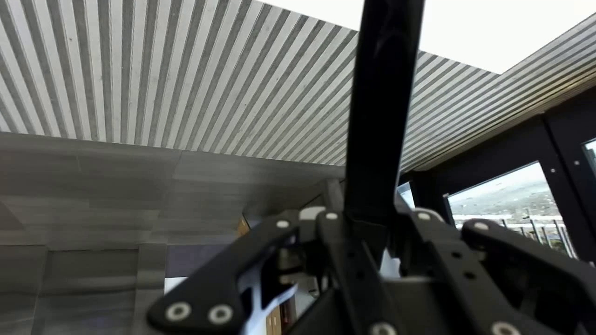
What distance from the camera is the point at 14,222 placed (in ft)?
10.18

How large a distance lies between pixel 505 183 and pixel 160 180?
2.60 meters

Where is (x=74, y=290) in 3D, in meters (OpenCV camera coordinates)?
(-2.721, 1.497, 4.150)

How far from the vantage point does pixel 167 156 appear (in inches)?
89.37

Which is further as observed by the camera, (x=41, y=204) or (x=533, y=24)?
(x=41, y=204)

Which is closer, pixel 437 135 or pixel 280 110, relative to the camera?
pixel 280 110

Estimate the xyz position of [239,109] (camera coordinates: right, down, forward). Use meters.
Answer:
(-0.322, -0.317, 1.864)

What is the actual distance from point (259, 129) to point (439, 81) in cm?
104.9

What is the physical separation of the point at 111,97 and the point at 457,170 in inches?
97.92

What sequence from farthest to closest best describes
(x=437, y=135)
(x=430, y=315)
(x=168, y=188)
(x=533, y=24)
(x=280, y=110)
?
(x=168, y=188) > (x=437, y=135) > (x=280, y=110) > (x=533, y=24) > (x=430, y=315)

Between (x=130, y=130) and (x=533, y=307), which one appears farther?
(x=130, y=130)

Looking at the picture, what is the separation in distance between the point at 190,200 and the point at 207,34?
6.572 feet

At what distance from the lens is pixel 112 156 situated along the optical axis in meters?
2.19

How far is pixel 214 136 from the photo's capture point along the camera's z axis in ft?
6.88

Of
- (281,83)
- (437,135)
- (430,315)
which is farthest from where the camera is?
(437,135)

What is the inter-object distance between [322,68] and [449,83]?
0.72m

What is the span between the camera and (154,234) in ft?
13.18

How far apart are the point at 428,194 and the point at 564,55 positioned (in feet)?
5.12

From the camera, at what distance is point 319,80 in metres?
1.71

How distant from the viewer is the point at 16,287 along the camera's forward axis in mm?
3816

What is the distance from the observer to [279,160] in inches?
99.20

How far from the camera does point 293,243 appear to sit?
0.392 feet

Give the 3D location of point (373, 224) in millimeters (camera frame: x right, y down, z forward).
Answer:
(31, 24, 142)
